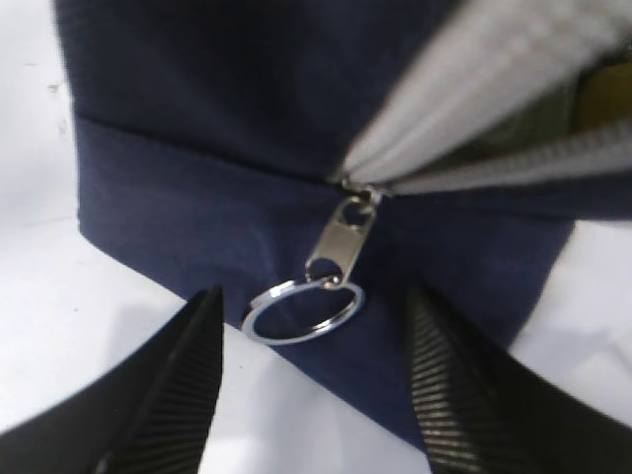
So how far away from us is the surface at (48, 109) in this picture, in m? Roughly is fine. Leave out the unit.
0.19
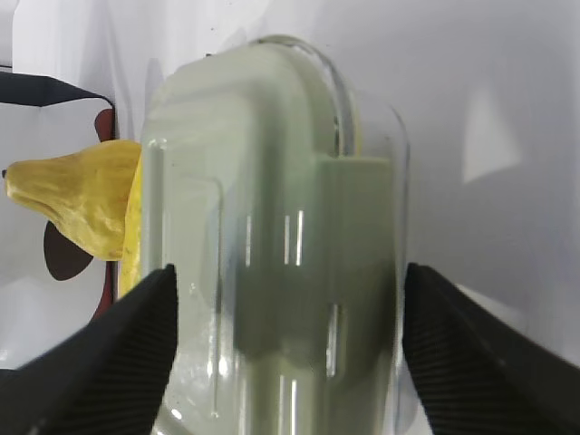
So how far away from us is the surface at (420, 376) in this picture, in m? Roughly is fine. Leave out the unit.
0.11
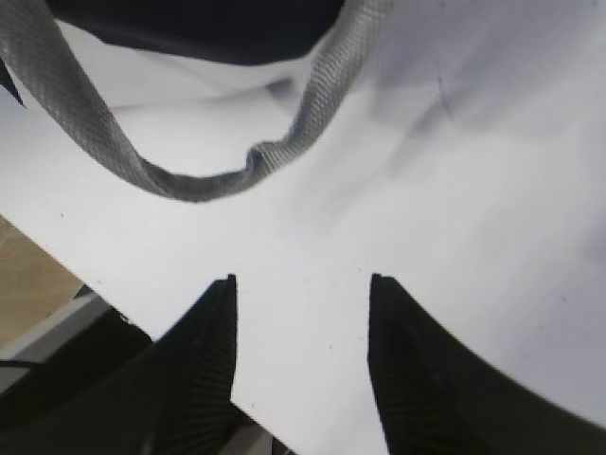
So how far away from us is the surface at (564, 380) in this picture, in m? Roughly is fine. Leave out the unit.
0.24
